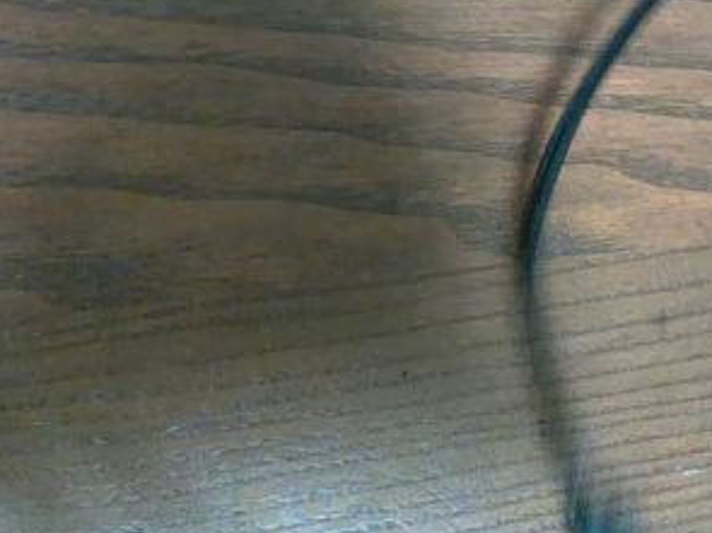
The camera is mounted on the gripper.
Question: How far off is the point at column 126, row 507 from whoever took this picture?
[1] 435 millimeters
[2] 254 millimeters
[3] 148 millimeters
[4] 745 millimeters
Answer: [3] 148 millimeters

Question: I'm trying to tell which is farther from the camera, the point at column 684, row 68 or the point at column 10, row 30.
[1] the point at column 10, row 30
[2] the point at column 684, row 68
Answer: [2] the point at column 684, row 68

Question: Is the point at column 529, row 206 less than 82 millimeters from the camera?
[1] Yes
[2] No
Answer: [2] No

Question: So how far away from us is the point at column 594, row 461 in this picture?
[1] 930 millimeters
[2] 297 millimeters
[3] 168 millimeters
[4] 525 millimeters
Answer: [3] 168 millimeters

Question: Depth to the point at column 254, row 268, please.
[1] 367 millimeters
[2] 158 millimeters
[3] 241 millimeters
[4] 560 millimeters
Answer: [2] 158 millimeters

